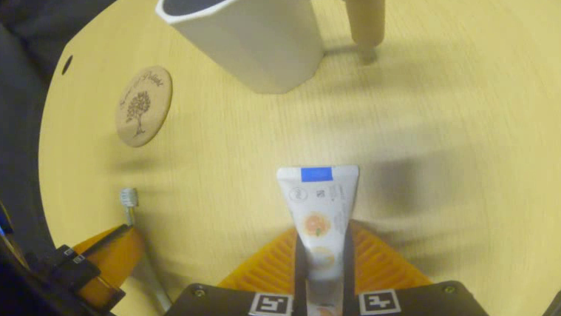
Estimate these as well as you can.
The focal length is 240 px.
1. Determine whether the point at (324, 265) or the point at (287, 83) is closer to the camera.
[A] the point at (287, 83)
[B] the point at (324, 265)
[B]
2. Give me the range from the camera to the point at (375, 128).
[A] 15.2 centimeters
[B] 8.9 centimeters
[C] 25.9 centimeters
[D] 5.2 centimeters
[A]
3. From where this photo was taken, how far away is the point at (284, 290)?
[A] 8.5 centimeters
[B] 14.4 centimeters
[A]
